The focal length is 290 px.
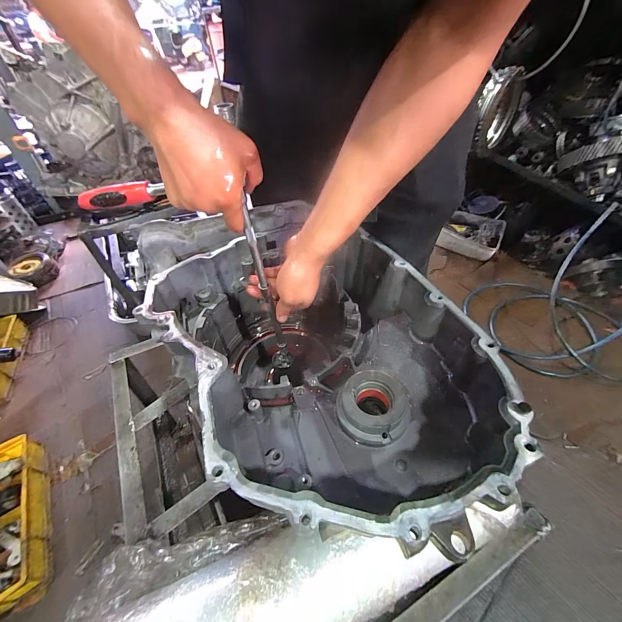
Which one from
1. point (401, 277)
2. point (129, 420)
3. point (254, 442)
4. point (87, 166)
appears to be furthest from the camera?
point (87, 166)

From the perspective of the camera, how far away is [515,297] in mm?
1141

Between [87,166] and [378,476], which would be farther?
[87,166]

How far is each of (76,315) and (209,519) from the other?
3.210 ft

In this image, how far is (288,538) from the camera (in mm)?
326

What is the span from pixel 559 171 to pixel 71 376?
72.95 inches

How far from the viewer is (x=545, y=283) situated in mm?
1136

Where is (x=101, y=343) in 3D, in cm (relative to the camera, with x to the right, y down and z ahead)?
(-78.0, 12.0, 106.5)

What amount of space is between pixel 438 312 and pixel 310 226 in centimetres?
19.3

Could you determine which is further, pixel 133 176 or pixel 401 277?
pixel 133 176

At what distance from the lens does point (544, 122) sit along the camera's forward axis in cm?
105.8

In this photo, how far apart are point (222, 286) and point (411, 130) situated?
1.227 ft

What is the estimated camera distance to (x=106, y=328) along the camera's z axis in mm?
1102

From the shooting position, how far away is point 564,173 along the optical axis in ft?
3.29

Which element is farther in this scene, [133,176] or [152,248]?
[133,176]

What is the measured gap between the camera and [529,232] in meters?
1.22

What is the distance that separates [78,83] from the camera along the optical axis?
765 millimetres

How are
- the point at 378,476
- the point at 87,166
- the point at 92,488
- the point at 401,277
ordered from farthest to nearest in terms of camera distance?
the point at 87,166 → the point at 92,488 → the point at 401,277 → the point at 378,476

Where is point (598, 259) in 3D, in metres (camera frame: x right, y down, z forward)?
(1.115, -0.199, 1.110)

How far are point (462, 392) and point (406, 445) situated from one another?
95mm

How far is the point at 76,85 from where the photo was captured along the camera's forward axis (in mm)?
766

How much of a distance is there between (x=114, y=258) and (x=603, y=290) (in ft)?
6.12

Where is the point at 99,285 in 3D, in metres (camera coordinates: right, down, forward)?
(-0.935, -0.111, 1.264)
